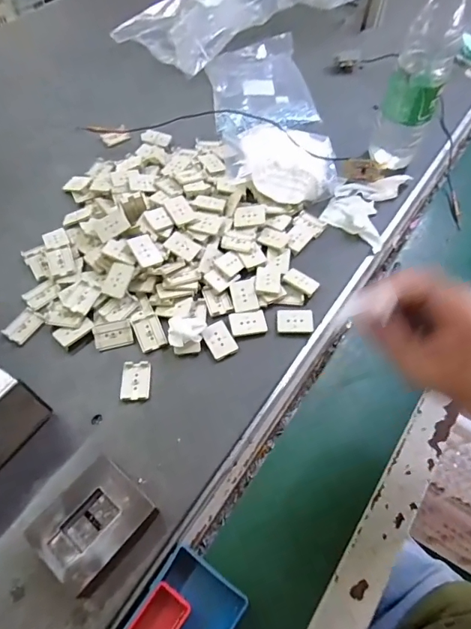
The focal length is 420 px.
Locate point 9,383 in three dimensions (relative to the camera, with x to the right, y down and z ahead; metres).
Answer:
(-0.178, 0.055, 0.331)

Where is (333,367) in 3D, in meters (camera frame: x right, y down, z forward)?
(0.113, 0.061, 0.484)

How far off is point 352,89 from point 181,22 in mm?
306

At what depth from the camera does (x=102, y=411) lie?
1.310 ft

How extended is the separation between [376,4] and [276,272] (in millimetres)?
620

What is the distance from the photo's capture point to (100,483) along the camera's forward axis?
0.341m

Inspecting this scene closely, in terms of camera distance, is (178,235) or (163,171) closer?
(178,235)

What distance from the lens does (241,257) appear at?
48.4cm

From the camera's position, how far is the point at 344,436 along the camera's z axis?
481 millimetres

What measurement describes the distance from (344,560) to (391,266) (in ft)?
1.115

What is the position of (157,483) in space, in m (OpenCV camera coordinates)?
(-0.068, 0.147, 0.364)

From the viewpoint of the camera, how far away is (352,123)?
2.447 feet

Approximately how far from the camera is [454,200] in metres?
0.593

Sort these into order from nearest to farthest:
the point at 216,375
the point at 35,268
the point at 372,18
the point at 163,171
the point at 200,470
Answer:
the point at 200,470, the point at 216,375, the point at 35,268, the point at 163,171, the point at 372,18

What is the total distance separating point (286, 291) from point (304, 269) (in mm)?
48

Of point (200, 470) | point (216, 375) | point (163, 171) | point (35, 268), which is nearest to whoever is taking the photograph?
point (200, 470)

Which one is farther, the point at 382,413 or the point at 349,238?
the point at 349,238

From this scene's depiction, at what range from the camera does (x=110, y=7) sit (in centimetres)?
84.8

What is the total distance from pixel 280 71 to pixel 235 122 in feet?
0.490

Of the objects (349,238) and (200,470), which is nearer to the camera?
(200,470)

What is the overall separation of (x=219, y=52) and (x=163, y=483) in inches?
26.36

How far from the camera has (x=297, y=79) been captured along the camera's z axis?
2.223ft

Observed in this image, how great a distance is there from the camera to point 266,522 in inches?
18.60
